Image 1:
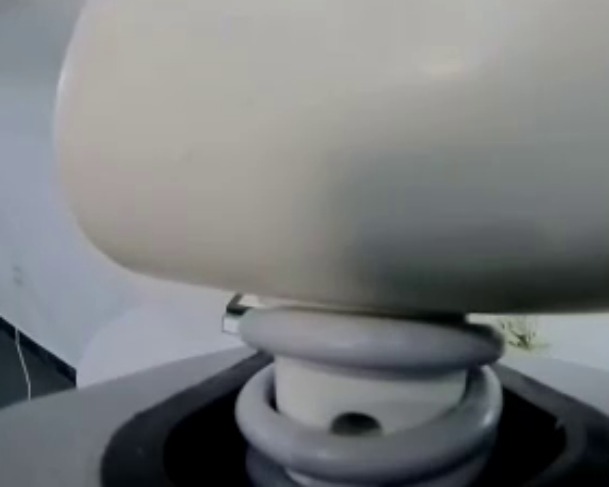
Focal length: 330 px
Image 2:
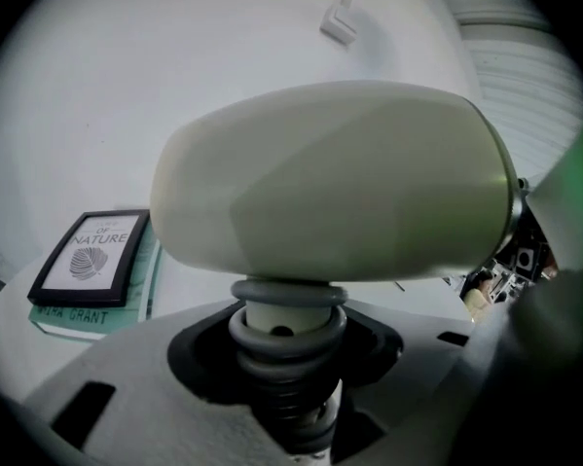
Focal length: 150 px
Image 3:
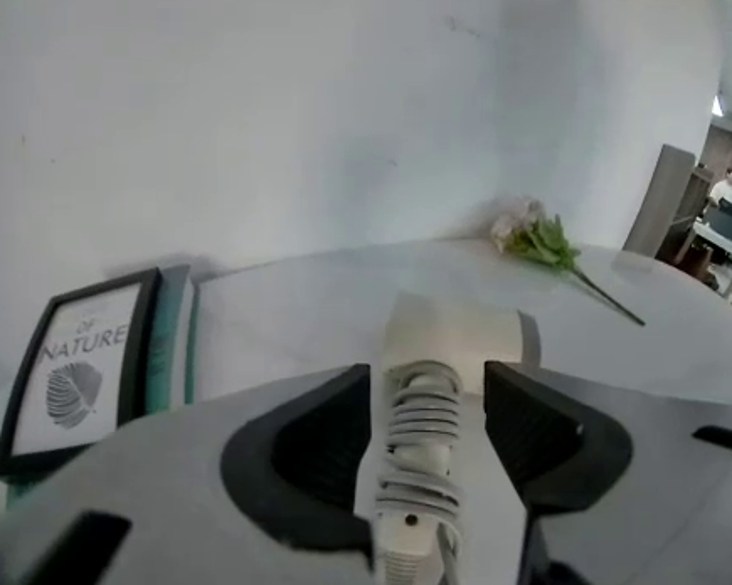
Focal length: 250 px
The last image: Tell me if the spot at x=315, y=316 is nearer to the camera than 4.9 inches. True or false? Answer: false
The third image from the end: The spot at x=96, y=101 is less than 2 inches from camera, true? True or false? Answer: false
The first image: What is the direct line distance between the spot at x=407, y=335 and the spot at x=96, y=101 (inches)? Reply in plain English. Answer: The Euclidean distance from the spot at x=407, y=335 to the spot at x=96, y=101 measures 3.3 inches.
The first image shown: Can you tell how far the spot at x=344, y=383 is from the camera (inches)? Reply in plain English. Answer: The range from the camera to the spot at x=344, y=383 is 2.7 inches.
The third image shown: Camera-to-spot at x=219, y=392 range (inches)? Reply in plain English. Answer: Judging by eye, the spot at x=219, y=392 is 8.4 inches from the camera.
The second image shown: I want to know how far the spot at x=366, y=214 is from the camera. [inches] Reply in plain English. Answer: The range from the camera to the spot at x=366, y=214 is 1.8 inches.
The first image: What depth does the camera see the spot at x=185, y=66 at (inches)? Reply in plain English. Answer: The camera sees the spot at x=185, y=66 at a depth of 2.2 inches.
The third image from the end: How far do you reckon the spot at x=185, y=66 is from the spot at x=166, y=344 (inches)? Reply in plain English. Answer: The distance of the spot at x=185, y=66 from the spot at x=166, y=344 is about 28.4 inches.
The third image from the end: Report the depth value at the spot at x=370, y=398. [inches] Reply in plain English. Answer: The camera sees the spot at x=370, y=398 at a depth of 2.7 inches.
